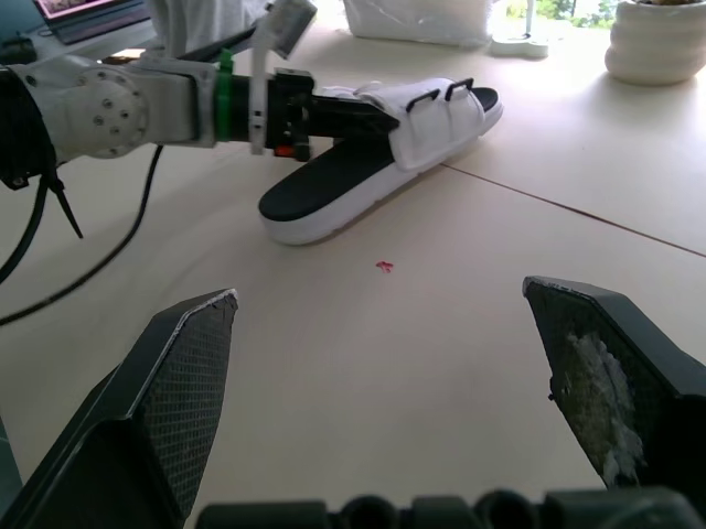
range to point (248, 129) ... 0.305 m
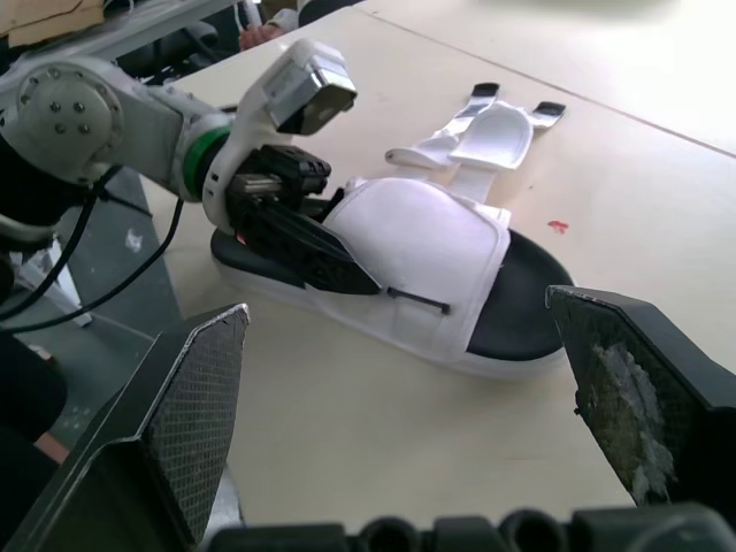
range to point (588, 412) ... 0.084 m
